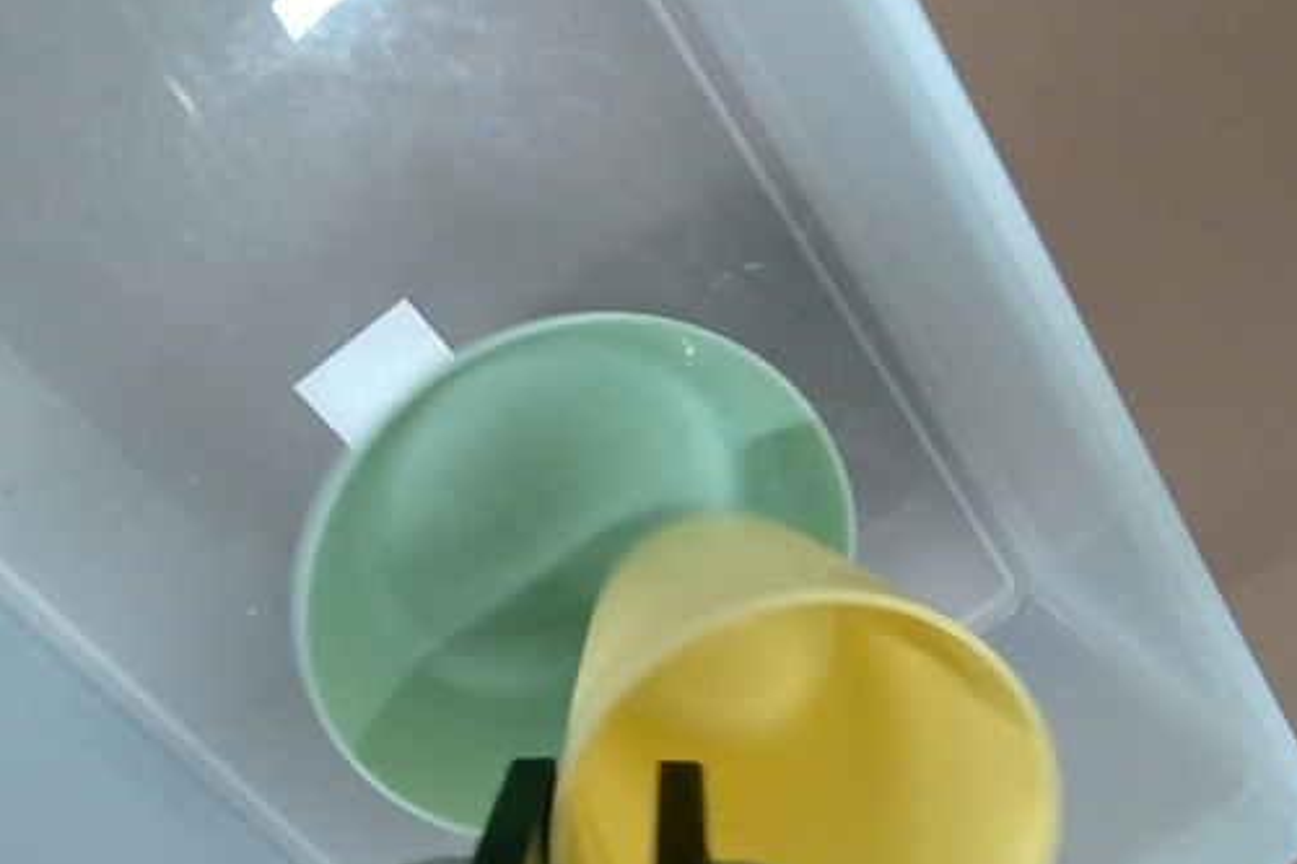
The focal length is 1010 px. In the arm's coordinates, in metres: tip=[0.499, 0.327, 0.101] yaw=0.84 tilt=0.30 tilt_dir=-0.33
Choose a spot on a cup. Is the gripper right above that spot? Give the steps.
Cup: at (815, 743)
Where the gripper would land: (588, 626)
Offset right in the image ≈ 0.048 m
Offset up in the image ≈ -0.025 m
Image right, in the arm's axes = (cos(yaw), sin(yaw)) = (cos(0.84), sin(0.84)) = (0.667, 0.745)
Image up, in the arm's axes = (-sin(yaw), cos(yaw)) = (-0.745, 0.667)
Move = offset right * image right + offset up * image up = 0.048 * (0.667, 0.745) + (-0.025) * (-0.745, 0.667) = (0.051, 0.019) m
Target = tip + move = (0.499, 0.327) + (0.051, 0.019) = (0.550, 0.346) m
Distance to move = sqrt(0.051^2 + 0.019^2) = 0.054 m
Lined up (within 0.02 m)? 0.054 >= 0.02, so no
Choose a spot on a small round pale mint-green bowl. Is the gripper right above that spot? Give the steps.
Small round pale mint-green bowl: at (535, 546)
Where the gripper would land: (588, 626)
Offset right in the image ≈ -0.011 m
Offset up in the image ≈ 0.002 m
Image right, in the arm's axes = (cos(yaw), sin(yaw)) = (cos(0.84), sin(0.84)) = (0.667, 0.745)
Image up, in the arm's axes = (-sin(yaw), cos(yaw)) = (-0.745, 0.667)
Move = offset right * image right + offset up * image up = -0.011 * (0.667, 0.745) + 0.002 * (-0.745, 0.667) = (-0.009, -0.007) m
Target = tip + move = (0.499, 0.327) + (-0.009, -0.007) = (0.490, 0.320) m
Distance to move = sqrt((-0.009)^2 + (-0.007)^2) = 0.011 m
Lined up (within 0.02 m)? 0.011 < 0.02, so yes
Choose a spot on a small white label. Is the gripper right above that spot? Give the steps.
Small white label: at (374, 374)
Where the gripper would land: (588, 626)
Offset right in the image ≈ -0.047 m
Offset up in the image ≈ 0.048 m
Image right, in the arm's axes = (cos(yaw), sin(yaw)) = (cos(0.84), sin(0.84)) = (0.667, 0.745)
Image up, in the arm's axes = (-sin(yaw), cos(yaw)) = (-0.745, 0.667)
Move = offset right * image right + offset up * image up = -0.047 * (0.667, 0.745) + 0.048 * (-0.745, 0.667) = (-0.067, -0.003) m
Target = tip + move = (0.499, 0.327) + (-0.067, -0.003) = (0.432, 0.324) m
Distance to move = sqrt((-0.067)^2 + (-0.003)^2) = 0.067 m
Lined up (within 0.02 m)? 0.067 >= 0.02, so no
